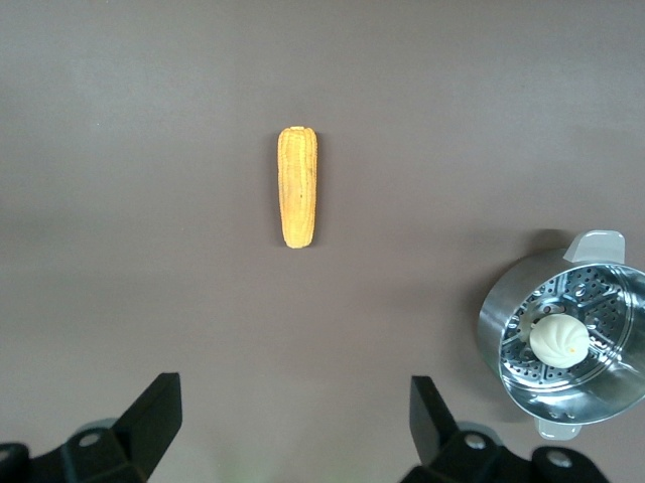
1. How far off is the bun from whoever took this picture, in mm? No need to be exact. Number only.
550
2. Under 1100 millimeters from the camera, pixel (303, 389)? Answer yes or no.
Yes
